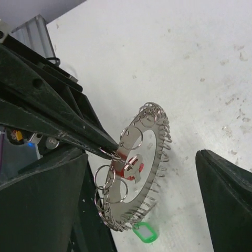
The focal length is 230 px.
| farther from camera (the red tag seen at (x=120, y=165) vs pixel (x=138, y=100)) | pixel (x=138, y=100) |
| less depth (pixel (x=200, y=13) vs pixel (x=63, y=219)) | pixel (x=63, y=219) |
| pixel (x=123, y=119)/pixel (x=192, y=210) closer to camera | pixel (x=192, y=210) |
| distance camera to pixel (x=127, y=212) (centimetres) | 23.7 |
